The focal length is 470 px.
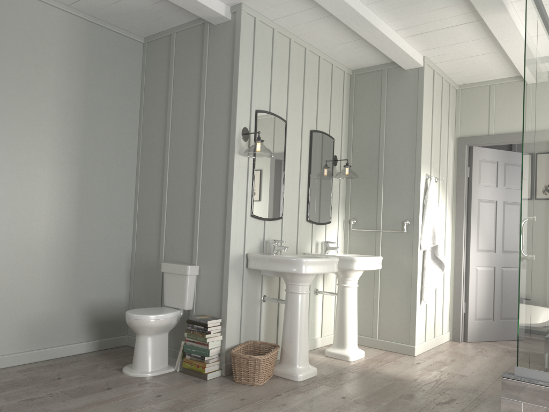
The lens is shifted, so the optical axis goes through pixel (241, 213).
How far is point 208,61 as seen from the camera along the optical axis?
12.4 ft

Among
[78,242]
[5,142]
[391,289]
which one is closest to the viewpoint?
[5,142]

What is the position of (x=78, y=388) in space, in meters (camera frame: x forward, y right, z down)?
(3.06, -1.05, 1.13)

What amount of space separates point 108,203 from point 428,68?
3.24 meters

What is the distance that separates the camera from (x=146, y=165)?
4215 mm

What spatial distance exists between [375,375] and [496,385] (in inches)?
35.1

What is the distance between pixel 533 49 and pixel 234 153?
6.42 ft

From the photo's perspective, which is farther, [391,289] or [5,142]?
[391,289]

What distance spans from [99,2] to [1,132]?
49.3 inches

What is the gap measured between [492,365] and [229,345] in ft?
7.93

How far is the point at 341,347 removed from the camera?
163 inches

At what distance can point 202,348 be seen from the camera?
3.40 m

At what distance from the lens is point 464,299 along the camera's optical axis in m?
5.08

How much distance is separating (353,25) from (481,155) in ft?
8.03

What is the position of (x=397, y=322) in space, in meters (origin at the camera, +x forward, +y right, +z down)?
(4.46, 1.47, 1.02)

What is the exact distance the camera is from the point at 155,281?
4040 mm

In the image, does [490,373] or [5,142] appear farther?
[490,373]

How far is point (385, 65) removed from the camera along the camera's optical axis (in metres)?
4.67

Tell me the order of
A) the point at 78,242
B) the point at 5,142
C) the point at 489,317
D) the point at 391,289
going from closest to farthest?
the point at 5,142 → the point at 78,242 → the point at 391,289 → the point at 489,317

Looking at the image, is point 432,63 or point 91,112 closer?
point 91,112

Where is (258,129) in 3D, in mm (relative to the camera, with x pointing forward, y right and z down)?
(3729, 137, -660)

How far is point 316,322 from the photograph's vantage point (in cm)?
446

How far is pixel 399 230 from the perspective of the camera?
450 centimetres
